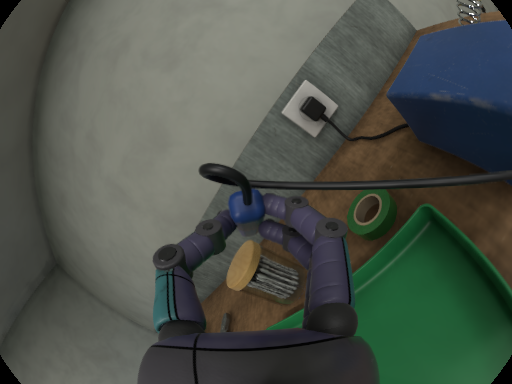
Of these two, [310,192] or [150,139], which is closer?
[310,192]

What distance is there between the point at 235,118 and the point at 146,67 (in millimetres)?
283

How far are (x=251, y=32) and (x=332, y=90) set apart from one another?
0.23 m

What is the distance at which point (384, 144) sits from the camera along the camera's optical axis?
22.3 centimetres

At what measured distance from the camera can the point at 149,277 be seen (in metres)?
0.68

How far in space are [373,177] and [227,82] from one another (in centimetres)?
34.9

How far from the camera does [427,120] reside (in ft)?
0.34

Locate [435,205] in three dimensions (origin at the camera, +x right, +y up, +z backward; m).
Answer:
(0.170, -0.013, -0.114)

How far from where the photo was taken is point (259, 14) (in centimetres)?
27.7

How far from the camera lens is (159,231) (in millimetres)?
548

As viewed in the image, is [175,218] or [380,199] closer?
[380,199]

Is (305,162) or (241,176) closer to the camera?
(241,176)

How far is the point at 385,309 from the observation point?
108 millimetres

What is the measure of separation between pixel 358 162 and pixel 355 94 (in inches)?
6.23

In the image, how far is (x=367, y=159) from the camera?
0.816 feet

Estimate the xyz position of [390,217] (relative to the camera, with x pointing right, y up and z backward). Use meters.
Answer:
(0.140, -0.026, -0.153)

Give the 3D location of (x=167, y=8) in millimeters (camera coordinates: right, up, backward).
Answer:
(-226, 469, -256)

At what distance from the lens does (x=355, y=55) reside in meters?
0.26

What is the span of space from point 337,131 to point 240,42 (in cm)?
29.2

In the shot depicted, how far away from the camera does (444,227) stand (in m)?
0.09

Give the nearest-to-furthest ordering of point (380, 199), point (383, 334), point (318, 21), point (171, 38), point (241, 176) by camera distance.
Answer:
point (241, 176)
point (383, 334)
point (380, 199)
point (318, 21)
point (171, 38)

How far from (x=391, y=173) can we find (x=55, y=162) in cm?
109.5

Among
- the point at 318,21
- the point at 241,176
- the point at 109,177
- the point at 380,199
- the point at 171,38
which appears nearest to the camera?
the point at 241,176
